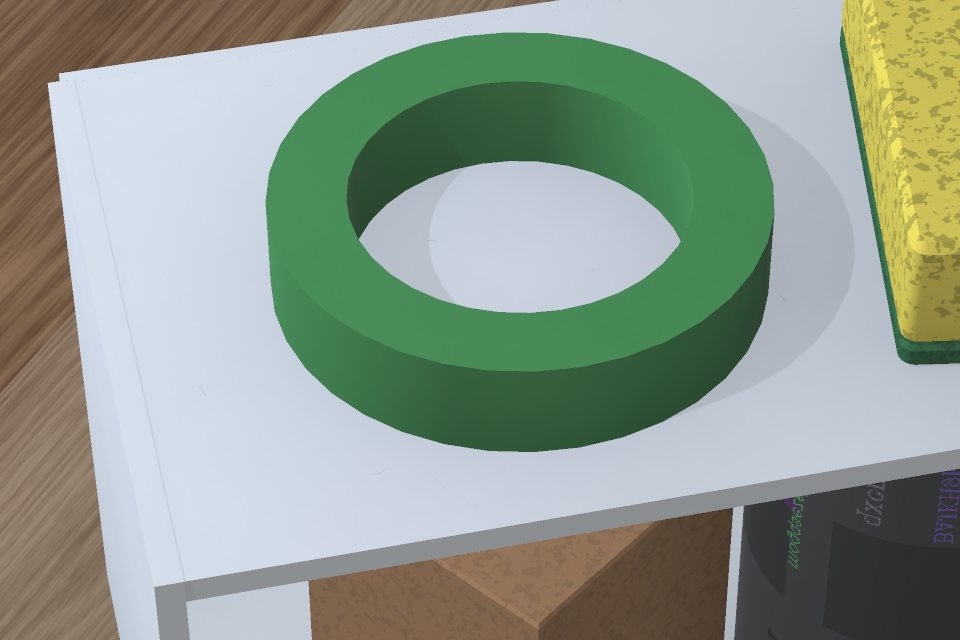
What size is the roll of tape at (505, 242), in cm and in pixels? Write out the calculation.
True size: about 10.8 cm
Opposite edges: (268, 242), (771, 242)
Apparent size = 771 - 268 = 503 px
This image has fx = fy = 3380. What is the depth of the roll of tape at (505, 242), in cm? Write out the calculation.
Distance = focal length * true size / apparent size = 3380 * 10.8 / 503 = 72.6 cm
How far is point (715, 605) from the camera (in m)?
0.850
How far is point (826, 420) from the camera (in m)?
0.722
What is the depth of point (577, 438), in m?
0.715
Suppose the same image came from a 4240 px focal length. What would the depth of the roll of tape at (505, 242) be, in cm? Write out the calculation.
Distance = focal length * true size / apparent size = 4240 * 10.8 / 503 = 91.0 cm
